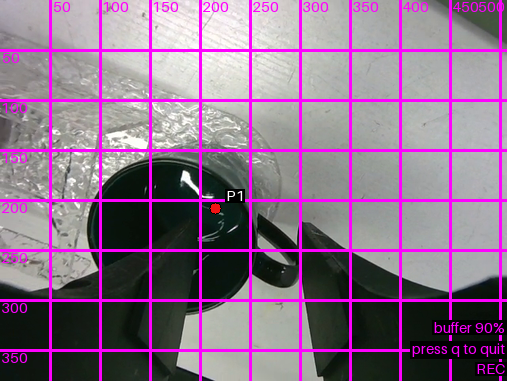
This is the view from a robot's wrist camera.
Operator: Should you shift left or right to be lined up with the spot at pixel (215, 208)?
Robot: left
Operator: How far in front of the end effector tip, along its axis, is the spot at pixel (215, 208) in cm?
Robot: approx. 6.2 centimetres
